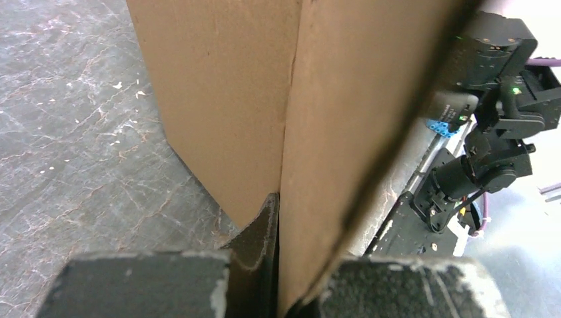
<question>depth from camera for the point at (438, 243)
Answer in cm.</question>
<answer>43.7 cm</answer>
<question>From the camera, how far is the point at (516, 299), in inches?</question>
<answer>17.9 in</answer>
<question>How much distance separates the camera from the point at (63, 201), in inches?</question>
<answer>10.2 in</answer>
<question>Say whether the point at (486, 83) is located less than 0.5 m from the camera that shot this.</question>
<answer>Yes</answer>
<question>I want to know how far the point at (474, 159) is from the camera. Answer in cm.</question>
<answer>41.9 cm</answer>
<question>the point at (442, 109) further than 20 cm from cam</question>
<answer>Yes</answer>
